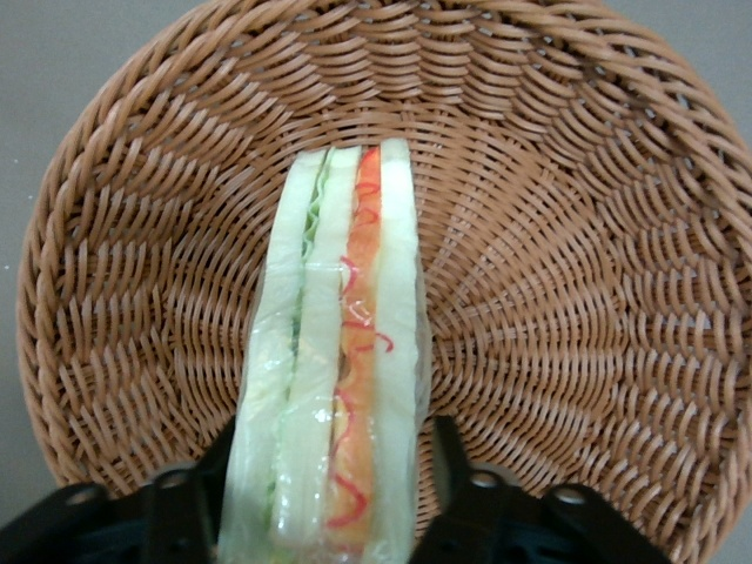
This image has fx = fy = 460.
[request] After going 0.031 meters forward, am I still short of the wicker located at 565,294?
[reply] yep
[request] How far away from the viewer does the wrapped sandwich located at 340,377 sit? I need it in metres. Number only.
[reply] 0.124
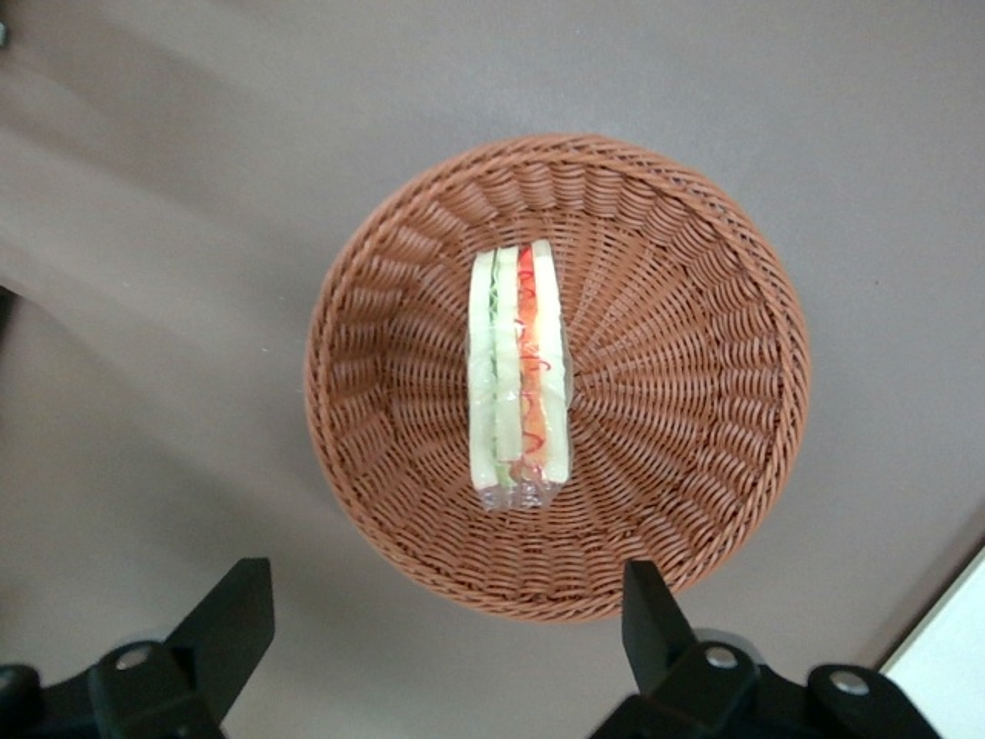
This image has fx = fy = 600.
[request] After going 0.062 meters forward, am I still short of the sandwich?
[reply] yep
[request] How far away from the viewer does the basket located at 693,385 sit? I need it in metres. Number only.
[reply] 0.381
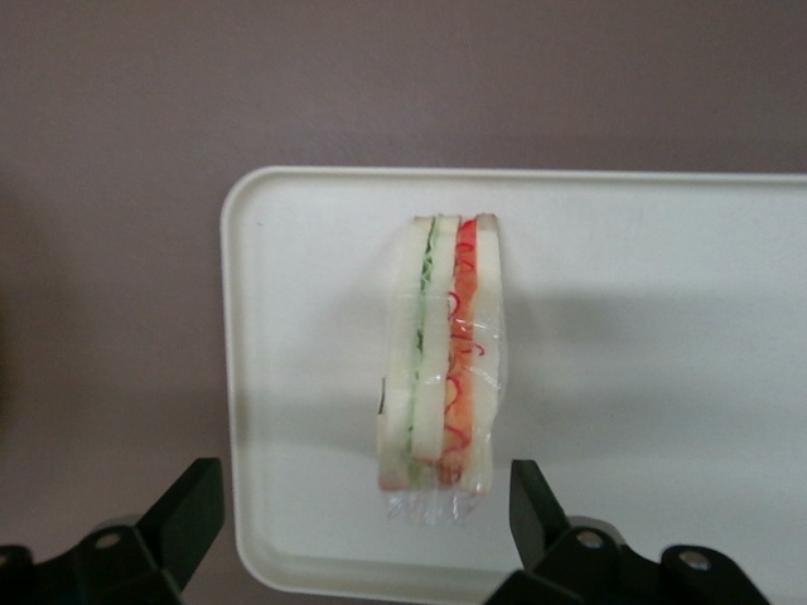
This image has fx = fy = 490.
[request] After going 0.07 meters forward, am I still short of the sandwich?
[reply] nope
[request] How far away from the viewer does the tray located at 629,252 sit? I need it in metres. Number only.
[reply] 0.271
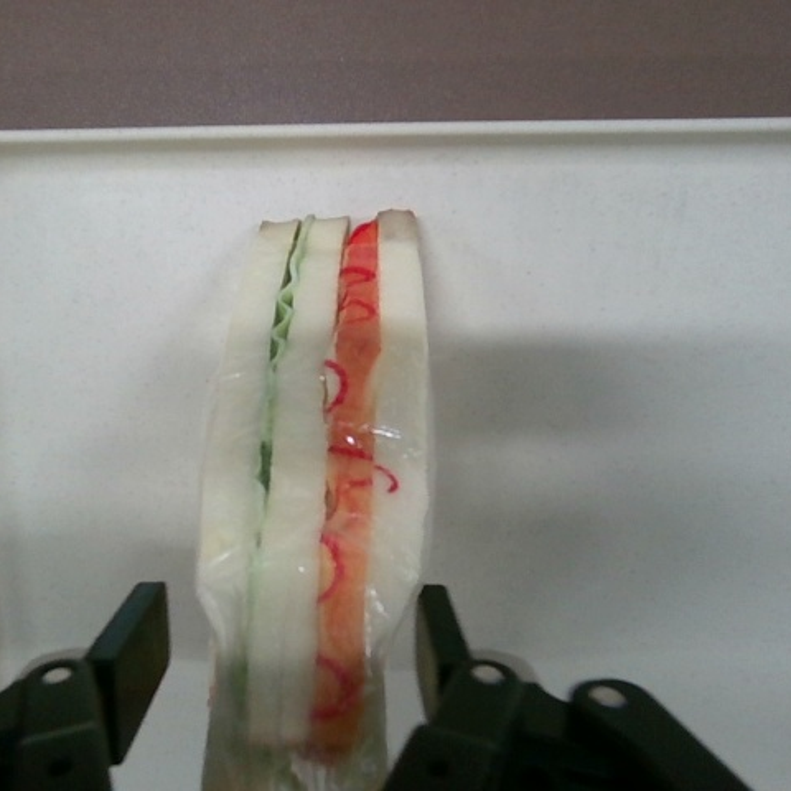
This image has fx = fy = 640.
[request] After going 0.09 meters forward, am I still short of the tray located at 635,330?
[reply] nope
